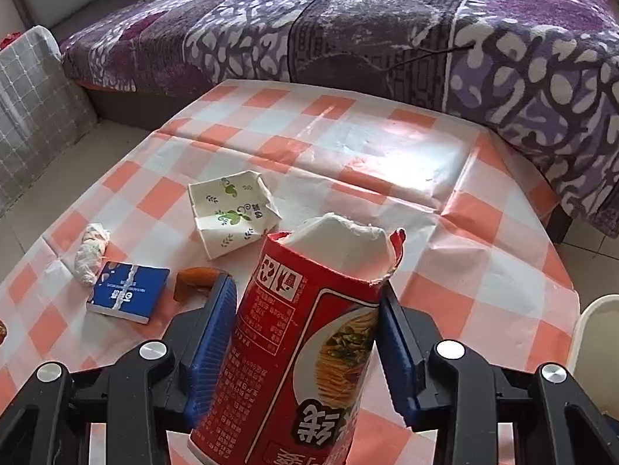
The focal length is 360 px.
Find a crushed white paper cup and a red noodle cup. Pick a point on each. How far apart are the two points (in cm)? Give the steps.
Crushed white paper cup: pixel (234, 209), depth ≈ 34.7 cm
Red noodle cup: pixel (276, 427), depth ≈ 8.6 cm
Difference in the image plane ≈ 7.9 cm
Depth difference = 34.7 - 8.6 = 26.1 cm
Straight-line distance = √(difference in the image plane² + depth difference²) = √(7.9² + 26.1²) = 27.3 cm
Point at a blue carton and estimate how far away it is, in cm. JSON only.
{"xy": [127, 291], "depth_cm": 30.8}
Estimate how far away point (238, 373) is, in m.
0.093
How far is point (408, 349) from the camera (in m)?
0.078
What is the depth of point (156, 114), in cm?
99.4
